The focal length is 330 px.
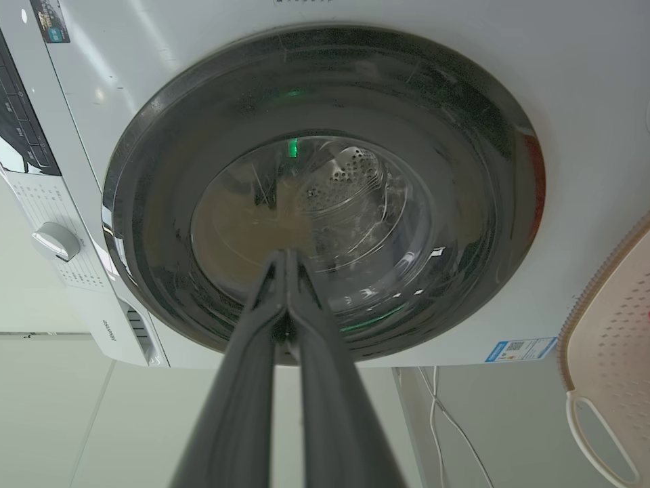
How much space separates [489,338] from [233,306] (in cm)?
45.6

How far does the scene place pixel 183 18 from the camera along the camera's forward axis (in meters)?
0.267

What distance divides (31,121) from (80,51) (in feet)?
0.353

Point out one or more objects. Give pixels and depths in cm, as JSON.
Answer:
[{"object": "basket", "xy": [616, 325], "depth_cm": 48.2}]

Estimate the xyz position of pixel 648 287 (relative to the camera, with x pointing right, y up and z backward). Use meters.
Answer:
(0.394, -0.052, -0.444)

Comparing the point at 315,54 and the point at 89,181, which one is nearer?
the point at 315,54

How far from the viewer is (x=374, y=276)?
1.723 feet

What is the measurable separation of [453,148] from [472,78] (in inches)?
2.85

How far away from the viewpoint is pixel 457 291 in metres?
0.489

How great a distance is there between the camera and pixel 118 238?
1.117 ft

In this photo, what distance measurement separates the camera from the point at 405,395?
55.19 inches

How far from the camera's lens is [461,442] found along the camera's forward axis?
1.089 metres

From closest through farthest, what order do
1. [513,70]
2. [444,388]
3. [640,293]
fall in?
[513,70], [640,293], [444,388]

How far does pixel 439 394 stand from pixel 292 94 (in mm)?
1244

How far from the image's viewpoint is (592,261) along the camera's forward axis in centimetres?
53.3

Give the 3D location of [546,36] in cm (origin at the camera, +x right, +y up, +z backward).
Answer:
(20.0, 18.9, -32.1)

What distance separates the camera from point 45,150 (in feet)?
1.092

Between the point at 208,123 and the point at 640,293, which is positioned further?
the point at 640,293
